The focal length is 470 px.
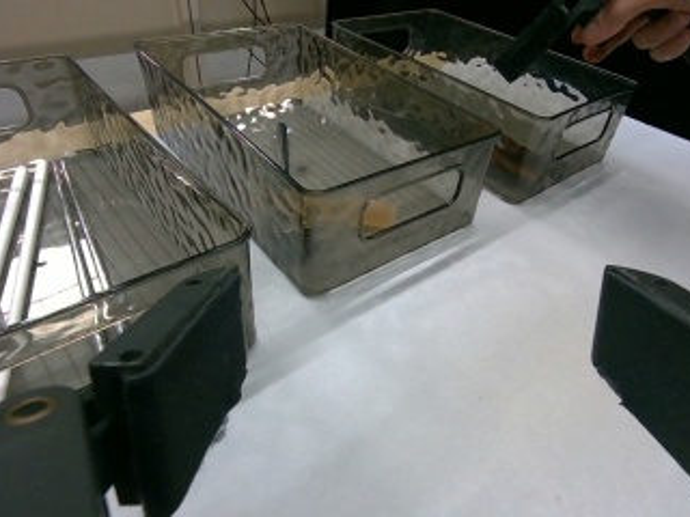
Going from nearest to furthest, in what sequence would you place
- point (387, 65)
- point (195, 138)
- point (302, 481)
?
point (302, 481) < point (195, 138) < point (387, 65)

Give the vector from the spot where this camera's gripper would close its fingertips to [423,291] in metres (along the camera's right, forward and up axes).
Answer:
(0.031, 0.182, -0.014)

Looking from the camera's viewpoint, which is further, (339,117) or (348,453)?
(339,117)

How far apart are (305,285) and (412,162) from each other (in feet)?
0.311

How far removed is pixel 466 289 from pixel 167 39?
0.319 meters

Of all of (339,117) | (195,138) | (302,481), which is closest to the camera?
(302,481)

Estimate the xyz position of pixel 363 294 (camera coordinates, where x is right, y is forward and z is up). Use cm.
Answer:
(1.2, 29.0, -2.2)

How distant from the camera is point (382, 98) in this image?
0.389 metres

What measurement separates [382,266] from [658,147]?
376mm

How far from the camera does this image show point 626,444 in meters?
0.217

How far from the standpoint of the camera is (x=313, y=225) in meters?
0.248

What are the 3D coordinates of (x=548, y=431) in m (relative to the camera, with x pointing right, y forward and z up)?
(0.101, 0.222, -0.086)

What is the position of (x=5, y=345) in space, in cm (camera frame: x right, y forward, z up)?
(-11.2, 16.4, -2.9)

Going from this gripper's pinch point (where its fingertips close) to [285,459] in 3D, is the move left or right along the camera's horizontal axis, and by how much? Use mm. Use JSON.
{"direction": "left", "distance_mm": 45}

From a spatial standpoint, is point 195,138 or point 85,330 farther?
point 195,138

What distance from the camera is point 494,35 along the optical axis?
494 mm

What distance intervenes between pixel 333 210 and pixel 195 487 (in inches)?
5.58

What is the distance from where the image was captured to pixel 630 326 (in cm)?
7.5

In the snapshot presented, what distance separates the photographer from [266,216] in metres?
0.287

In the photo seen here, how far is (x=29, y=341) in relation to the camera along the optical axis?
0.168 m

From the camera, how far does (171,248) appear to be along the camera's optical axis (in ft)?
1.007

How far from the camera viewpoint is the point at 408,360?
9.96 inches

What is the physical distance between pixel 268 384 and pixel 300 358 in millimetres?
22

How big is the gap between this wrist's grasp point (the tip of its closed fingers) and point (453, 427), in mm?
138

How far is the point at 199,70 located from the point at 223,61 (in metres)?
0.023

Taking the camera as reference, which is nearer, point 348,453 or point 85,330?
point 85,330

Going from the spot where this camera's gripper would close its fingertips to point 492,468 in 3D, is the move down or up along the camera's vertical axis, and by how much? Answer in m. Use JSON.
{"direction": "down", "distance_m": 0.088}
